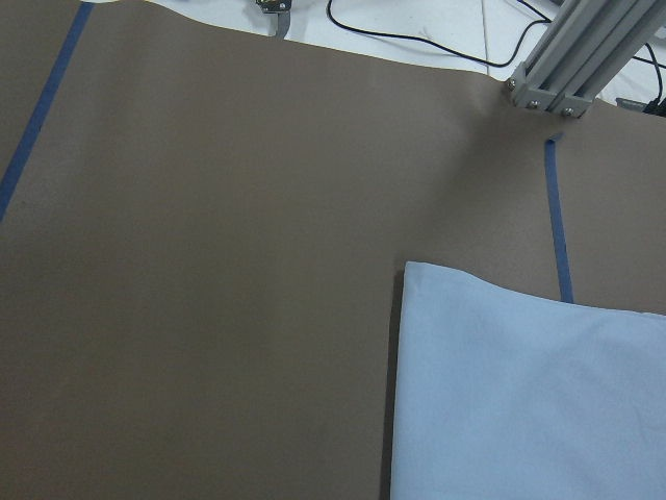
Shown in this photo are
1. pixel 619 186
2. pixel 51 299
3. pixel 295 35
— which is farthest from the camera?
pixel 295 35

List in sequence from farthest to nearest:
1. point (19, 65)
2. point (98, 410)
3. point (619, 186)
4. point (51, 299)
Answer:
point (619, 186), point (19, 65), point (51, 299), point (98, 410)

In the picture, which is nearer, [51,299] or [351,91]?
[51,299]

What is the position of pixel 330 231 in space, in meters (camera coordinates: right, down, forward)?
(-0.002, -0.015, 0.347)

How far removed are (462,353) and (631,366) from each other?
129mm

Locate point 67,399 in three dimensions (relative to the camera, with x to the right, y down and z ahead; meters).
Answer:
(-0.151, 0.083, 0.274)

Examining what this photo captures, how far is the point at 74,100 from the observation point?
1.167 ft

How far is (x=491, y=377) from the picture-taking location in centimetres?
32.1

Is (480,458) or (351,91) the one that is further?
(351,91)

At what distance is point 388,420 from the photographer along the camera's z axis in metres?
0.300

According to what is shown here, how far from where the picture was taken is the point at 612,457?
314 millimetres

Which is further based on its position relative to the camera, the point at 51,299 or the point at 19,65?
the point at 19,65

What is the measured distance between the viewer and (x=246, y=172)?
35.6 centimetres

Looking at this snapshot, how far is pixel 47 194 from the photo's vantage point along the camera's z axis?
323 mm

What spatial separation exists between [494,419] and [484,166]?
19.8cm

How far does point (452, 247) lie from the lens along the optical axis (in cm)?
36.0

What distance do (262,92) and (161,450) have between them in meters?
0.270

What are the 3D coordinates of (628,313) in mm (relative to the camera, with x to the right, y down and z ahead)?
(221, 45, 363)

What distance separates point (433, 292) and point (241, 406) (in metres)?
0.150

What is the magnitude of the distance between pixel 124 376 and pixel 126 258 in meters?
0.076

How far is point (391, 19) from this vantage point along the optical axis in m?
0.608

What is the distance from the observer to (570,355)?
339mm

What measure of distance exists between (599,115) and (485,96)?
112 mm
